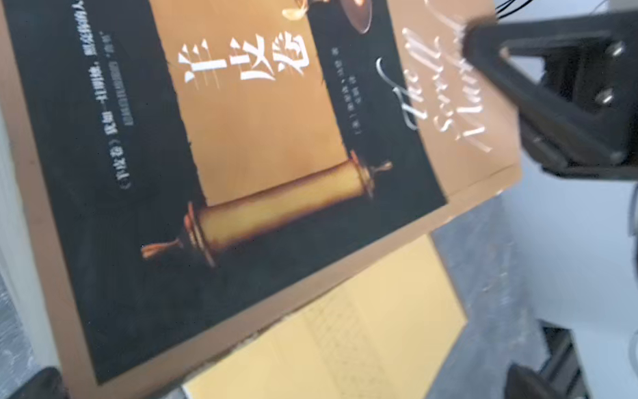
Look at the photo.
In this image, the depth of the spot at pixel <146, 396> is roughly eleven centimetres.
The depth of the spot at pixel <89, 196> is eleven centimetres.
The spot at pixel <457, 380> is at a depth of forty-five centimetres.
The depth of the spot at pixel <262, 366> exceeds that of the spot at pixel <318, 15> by fifteen centimetres.
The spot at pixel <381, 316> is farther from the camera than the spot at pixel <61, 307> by twenty-nine centimetres.
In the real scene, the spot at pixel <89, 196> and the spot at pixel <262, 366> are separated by twenty-two centimetres, point to point.
